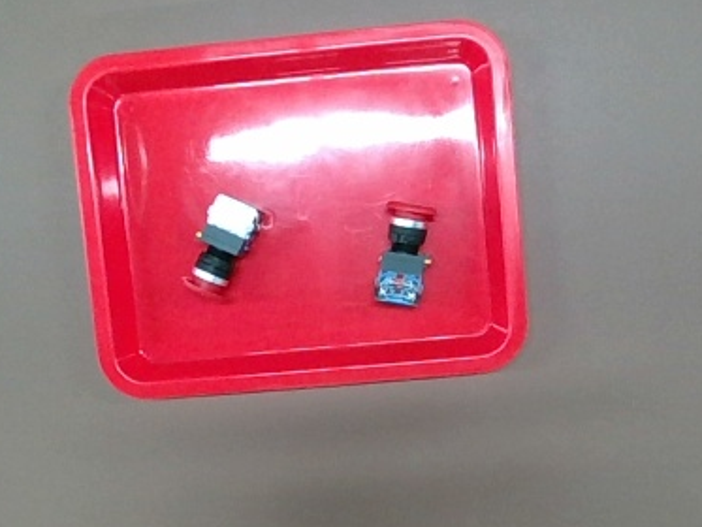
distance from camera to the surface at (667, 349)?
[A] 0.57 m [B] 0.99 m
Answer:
A
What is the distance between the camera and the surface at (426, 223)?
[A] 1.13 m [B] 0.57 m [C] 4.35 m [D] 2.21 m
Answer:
B
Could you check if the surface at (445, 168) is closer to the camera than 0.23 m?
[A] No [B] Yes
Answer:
A
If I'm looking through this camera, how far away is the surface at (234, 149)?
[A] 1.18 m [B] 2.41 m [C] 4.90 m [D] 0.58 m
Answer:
D
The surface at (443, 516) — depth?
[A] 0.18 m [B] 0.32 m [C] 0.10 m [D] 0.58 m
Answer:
D
